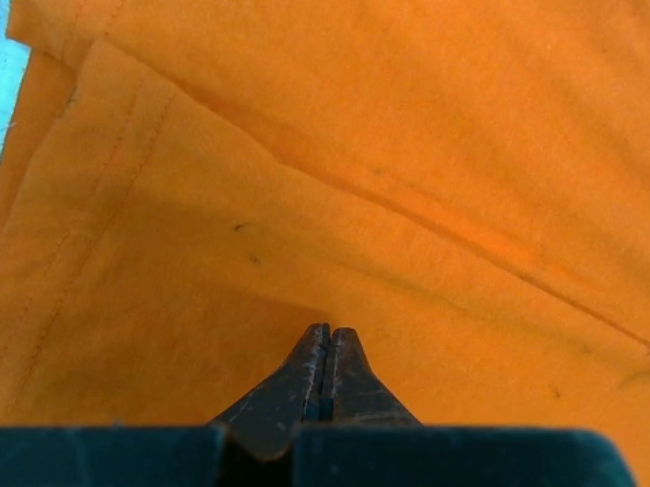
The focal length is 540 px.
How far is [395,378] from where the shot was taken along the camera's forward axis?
0.529ft

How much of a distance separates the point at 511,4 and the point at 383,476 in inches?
6.11

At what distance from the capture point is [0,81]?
0.14 meters

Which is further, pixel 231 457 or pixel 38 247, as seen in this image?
pixel 38 247

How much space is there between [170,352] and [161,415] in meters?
0.02

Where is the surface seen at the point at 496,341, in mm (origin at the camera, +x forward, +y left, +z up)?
(160, -53, -30)

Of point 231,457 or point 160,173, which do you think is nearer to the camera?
point 231,457

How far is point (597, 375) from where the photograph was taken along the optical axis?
0.16m

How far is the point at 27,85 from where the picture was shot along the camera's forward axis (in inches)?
5.63

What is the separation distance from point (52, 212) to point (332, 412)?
98 mm

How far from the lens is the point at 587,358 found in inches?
6.40

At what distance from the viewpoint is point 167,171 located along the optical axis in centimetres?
14.2

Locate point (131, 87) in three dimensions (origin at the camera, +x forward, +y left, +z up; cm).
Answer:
(14.2, 4.9, 4.0)

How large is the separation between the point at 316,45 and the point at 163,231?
0.214 feet

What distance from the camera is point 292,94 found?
0.15 metres

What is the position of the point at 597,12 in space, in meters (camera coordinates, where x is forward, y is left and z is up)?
(0.156, -0.080, 0.067)

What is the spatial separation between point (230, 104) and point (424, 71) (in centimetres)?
5.5

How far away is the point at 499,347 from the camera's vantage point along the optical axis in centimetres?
16.0

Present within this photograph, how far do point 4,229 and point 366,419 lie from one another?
11.2 centimetres

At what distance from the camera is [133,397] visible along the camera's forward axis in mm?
150
